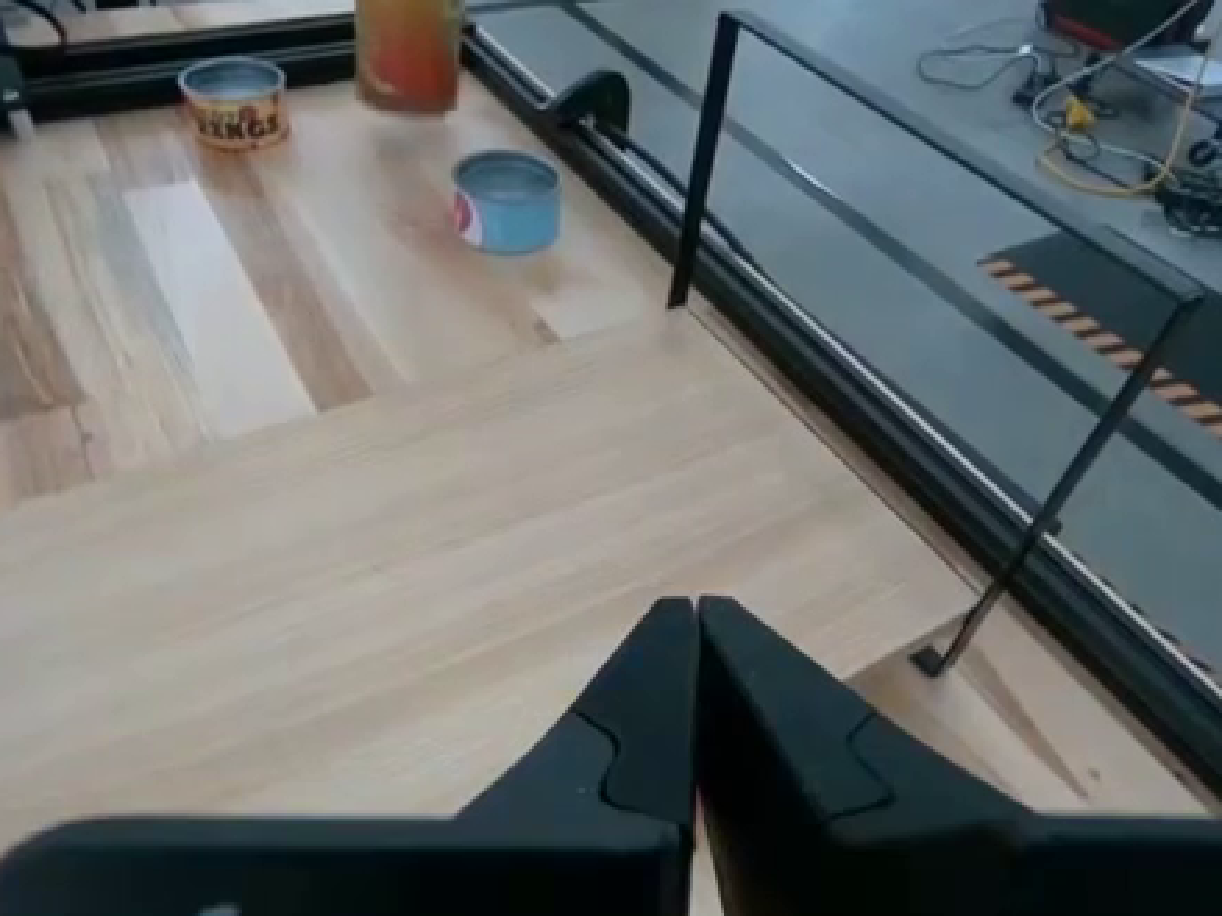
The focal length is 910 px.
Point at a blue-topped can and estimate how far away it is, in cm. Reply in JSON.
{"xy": [508, 185], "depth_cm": 54.4}
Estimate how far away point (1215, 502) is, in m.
1.794
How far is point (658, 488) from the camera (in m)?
0.354
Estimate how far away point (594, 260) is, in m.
0.541
